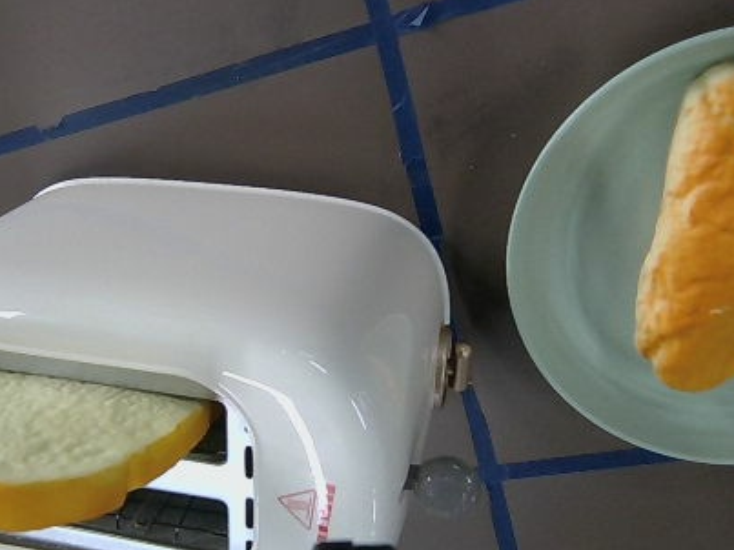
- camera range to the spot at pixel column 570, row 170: 15.1 inches
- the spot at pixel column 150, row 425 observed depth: 10.8 inches
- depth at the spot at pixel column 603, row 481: 17.9 inches
